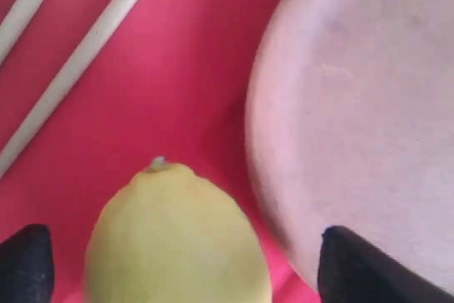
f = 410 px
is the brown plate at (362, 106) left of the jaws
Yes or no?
no

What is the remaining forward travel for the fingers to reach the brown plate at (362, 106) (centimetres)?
3.2cm

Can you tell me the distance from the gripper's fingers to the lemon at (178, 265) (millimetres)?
16mm

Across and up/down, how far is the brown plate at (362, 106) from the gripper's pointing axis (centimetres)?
right 5.8cm, up 3.6cm

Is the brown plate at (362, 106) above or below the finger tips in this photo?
above

